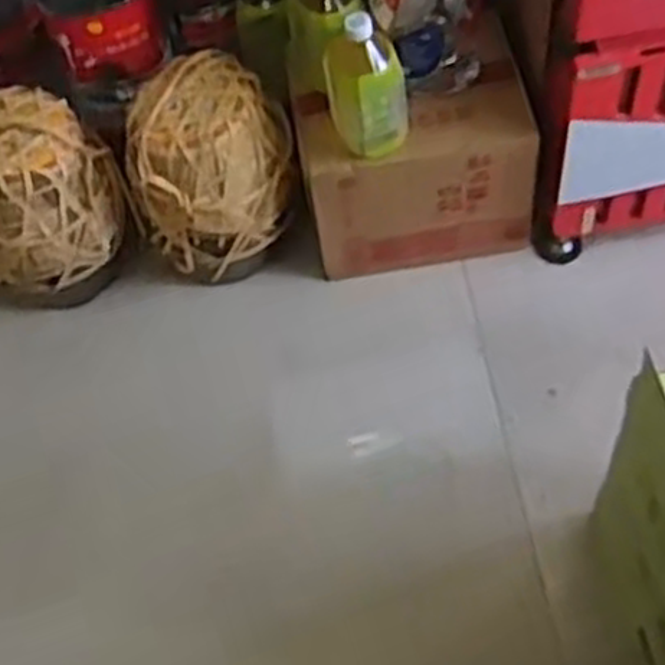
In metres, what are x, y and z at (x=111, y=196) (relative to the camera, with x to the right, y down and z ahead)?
(-0.290, -0.180, 1.366)

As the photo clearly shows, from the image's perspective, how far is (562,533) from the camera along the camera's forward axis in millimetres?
1313

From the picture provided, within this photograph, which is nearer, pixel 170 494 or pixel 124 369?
pixel 170 494

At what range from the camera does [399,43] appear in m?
1.21

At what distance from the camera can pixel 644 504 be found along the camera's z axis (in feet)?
3.58

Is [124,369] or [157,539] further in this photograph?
[124,369]

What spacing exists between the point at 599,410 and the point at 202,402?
55.4cm

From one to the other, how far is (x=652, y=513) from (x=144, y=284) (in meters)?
0.79

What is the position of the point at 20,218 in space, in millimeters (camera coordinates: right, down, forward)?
(-384, -143, 1289)

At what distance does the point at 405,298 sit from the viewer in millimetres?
1464

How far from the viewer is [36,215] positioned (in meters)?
1.29

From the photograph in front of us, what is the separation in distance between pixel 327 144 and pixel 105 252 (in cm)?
34.2

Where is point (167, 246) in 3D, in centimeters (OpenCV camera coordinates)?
(-21.8, -11.6, 138.6)

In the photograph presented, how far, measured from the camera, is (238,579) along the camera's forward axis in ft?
4.56

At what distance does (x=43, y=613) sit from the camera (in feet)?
5.36

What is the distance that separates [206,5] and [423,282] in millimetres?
491

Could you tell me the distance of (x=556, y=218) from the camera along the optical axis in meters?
1.41

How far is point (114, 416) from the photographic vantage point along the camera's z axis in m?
1.59

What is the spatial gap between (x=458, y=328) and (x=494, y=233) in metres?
0.15

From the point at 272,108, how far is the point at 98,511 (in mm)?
564
